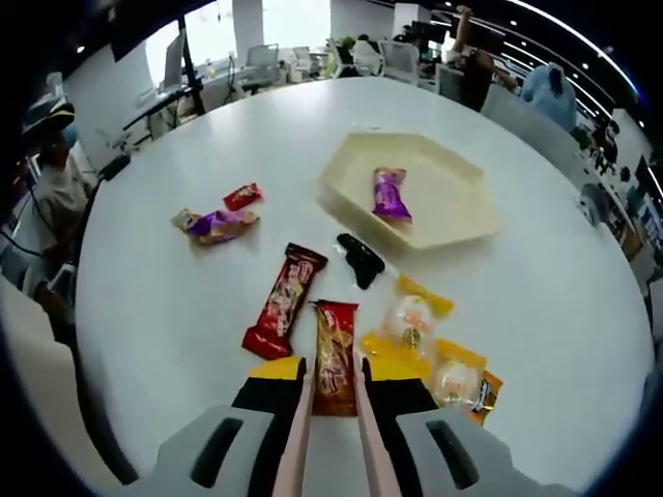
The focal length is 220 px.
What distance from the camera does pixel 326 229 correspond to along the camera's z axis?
8.17 inches

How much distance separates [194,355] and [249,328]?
5.7 cm

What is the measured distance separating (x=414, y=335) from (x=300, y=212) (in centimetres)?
15.8

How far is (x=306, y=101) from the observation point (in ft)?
1.472

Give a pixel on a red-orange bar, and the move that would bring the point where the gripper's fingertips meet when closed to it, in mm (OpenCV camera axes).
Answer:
[336, 354], offset (-10, 7, 2)

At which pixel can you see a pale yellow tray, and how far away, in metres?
[447,213], 0.217 metres

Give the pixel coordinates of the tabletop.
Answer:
[146, 299]

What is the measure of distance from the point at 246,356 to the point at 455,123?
2.037 feet

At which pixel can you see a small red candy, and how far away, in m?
(242,197), 0.222 m

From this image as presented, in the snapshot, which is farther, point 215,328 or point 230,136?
point 230,136

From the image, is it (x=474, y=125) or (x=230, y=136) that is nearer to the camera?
(x=230, y=136)

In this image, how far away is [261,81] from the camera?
180.7cm

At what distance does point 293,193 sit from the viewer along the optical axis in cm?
23.8

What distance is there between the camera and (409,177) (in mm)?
251

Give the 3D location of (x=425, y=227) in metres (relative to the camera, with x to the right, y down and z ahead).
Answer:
(0.090, -0.028, 0.203)

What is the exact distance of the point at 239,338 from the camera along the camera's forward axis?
148mm

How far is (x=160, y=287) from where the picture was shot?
16.7 cm

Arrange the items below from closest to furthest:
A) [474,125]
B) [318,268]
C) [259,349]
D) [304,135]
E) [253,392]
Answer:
[253,392] → [259,349] → [318,268] → [304,135] → [474,125]

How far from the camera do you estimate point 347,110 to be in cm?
40.6

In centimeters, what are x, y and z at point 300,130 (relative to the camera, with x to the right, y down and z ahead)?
(-5.9, -21.8, 33.6)

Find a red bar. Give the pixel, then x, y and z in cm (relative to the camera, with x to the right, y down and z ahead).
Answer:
(283, 301), at (-3.7, 3.4, 15.4)

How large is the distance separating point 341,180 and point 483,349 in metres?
0.224
